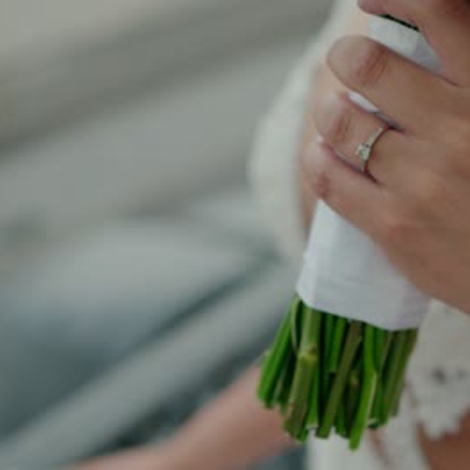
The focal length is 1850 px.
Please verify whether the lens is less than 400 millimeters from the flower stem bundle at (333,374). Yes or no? No.
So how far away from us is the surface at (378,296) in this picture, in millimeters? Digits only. 689
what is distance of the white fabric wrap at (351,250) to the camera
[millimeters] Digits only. 687
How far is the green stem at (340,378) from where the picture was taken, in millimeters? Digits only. 719
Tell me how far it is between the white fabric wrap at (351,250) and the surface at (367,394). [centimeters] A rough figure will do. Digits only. 7
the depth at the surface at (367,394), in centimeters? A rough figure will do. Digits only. 73
